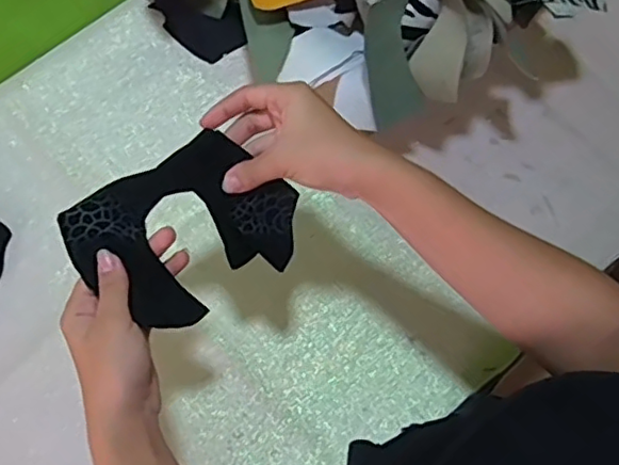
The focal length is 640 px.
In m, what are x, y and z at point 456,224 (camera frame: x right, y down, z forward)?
(0.096, -0.005, 0.416)

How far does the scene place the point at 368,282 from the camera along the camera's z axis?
651 mm

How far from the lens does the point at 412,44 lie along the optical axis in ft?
1.873

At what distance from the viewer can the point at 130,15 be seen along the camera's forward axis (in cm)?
76.4

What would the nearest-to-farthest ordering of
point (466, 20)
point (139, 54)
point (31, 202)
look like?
point (466, 20)
point (31, 202)
point (139, 54)

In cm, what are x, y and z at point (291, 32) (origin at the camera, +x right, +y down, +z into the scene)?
(-1.7, -19.3, 62.0)

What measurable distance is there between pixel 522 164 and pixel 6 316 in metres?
0.557

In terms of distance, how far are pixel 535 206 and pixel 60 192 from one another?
505 millimetres

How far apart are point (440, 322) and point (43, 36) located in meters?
0.535

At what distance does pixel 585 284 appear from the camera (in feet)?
1.338

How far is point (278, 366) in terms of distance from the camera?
62.4 centimetres

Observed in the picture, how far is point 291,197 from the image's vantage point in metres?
0.458

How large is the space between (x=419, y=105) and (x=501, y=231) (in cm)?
20.6

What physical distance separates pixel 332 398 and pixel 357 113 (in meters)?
0.273

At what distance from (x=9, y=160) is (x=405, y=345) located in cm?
46.1

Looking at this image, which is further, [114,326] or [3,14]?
[3,14]

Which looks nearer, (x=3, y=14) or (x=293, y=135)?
(x=293, y=135)

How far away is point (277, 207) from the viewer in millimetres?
461

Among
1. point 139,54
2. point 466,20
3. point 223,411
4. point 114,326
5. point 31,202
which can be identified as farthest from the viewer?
point 139,54

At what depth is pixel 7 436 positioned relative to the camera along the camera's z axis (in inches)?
23.19

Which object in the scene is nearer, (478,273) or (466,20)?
(478,273)

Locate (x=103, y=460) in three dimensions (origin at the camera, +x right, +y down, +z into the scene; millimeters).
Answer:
(-121, 135, 380)

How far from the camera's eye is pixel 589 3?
58.0cm
